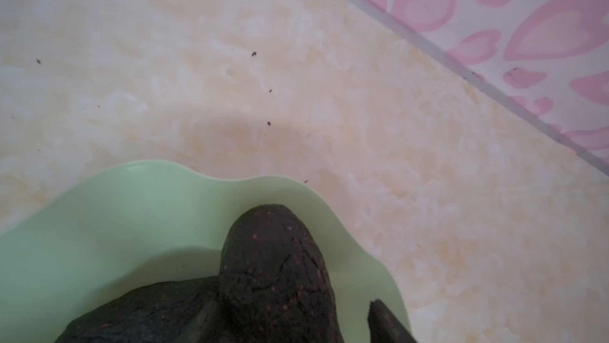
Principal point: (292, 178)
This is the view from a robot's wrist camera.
To reach the dark avocado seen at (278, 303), what x, y, z offset in inches should be added to the fingertip position? Axes are the camera's: x forward, y left, z up.
(-0.2, 0.2, 0.3)
